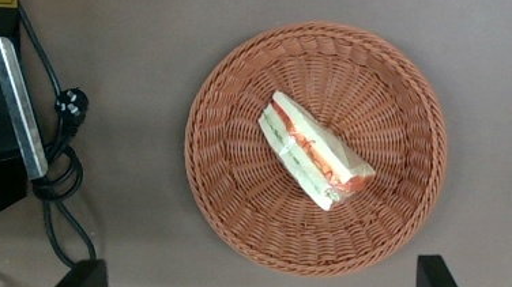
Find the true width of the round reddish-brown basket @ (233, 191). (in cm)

approx. 29 centimetres

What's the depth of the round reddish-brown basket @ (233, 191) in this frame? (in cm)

approx. 63 centimetres

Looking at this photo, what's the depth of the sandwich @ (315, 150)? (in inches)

approx. 22 inches

